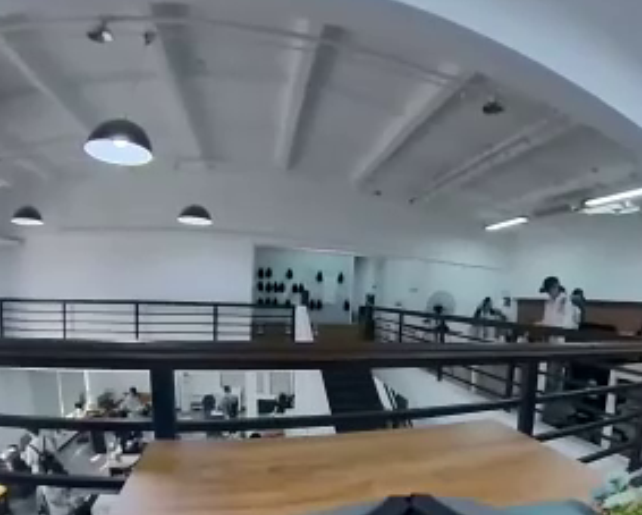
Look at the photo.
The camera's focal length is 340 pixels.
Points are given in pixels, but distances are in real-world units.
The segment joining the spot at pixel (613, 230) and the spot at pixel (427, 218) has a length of 3.88m.
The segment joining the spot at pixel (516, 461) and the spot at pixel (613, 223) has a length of 6.41m.
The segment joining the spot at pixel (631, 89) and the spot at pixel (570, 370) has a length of 2.25m.
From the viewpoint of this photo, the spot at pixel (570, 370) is 2.32m away.
